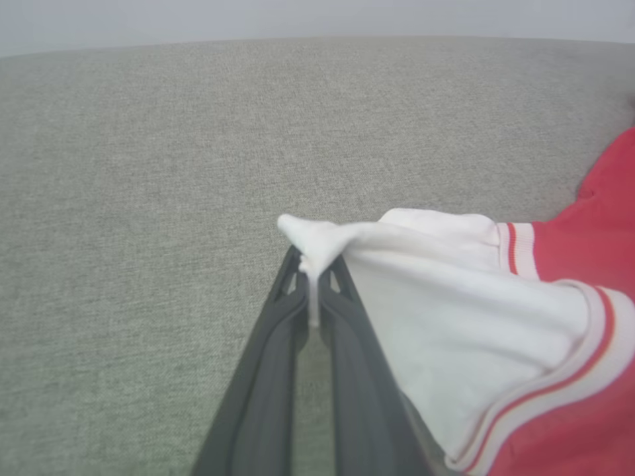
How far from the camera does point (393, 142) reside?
21.8cm

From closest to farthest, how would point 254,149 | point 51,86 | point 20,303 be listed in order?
point 20,303, point 254,149, point 51,86

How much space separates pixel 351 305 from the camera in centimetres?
7.7

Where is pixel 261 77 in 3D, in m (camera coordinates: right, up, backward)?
(-0.046, 0.135, -0.266)

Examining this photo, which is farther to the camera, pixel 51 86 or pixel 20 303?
pixel 51 86

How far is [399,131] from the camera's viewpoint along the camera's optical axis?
0.225 meters

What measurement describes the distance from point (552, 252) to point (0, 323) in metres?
0.265

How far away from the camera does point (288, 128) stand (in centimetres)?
22.3

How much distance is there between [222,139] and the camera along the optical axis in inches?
8.41

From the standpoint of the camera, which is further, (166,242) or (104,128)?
(104,128)

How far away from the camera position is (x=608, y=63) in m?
0.324

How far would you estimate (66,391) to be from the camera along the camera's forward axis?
0.416ft

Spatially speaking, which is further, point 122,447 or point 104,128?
point 104,128

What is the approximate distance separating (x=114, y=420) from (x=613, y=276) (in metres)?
0.237

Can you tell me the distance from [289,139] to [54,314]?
0.157 metres

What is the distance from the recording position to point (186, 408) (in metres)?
0.126

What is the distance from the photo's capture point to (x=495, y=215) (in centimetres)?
18.4

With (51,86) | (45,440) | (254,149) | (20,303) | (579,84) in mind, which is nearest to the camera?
(45,440)

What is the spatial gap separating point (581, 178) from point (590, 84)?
0.515 feet

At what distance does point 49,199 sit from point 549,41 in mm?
498

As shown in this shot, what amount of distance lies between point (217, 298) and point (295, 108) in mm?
155

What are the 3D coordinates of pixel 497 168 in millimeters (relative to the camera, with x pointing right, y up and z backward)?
(120, 46, -207)

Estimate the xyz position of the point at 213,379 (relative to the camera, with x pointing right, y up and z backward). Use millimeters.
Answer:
(-42, -57, -132)
